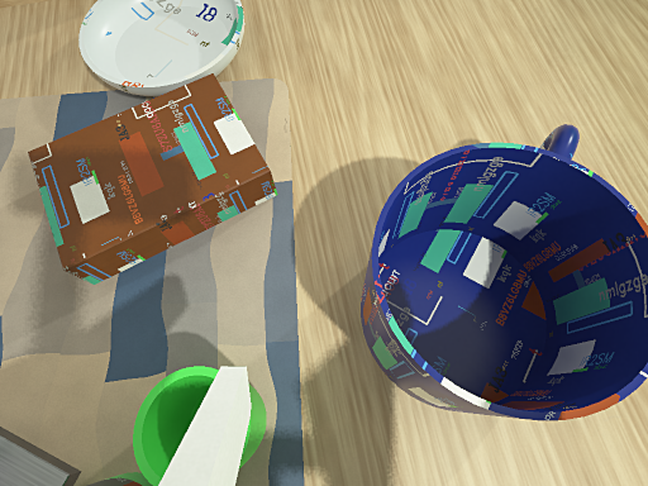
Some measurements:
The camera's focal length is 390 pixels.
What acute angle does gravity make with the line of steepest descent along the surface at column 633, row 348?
0 degrees.

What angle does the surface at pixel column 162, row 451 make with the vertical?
1 degree.

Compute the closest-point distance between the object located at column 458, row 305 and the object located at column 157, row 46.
157 mm.

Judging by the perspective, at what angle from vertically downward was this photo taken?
22 degrees.

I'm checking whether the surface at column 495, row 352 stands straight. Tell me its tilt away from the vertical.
90 degrees.

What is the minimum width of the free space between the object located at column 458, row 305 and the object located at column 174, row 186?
71 mm.

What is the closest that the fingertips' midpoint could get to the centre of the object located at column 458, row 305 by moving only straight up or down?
54 mm.

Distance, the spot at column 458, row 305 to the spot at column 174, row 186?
163 mm.

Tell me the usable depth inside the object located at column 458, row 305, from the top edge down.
76 mm.

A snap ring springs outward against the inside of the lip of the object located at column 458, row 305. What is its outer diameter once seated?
93 mm.

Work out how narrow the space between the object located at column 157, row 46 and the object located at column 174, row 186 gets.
8 mm.

